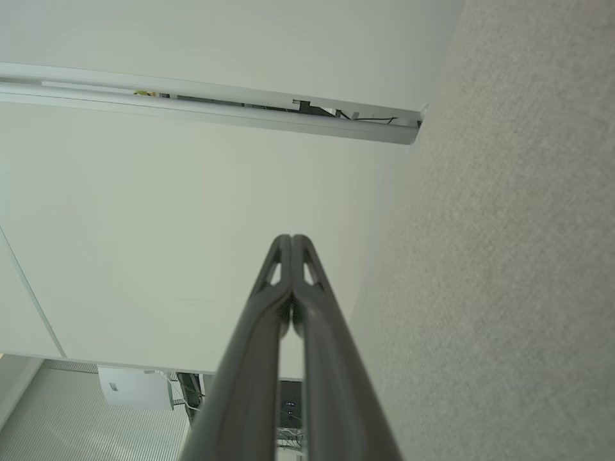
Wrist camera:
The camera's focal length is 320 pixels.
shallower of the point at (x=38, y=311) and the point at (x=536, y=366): The point at (x=536, y=366)
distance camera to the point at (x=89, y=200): 29.8in
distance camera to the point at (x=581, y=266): 5.7in
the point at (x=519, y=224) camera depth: 7.3in
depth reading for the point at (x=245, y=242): 32.7in
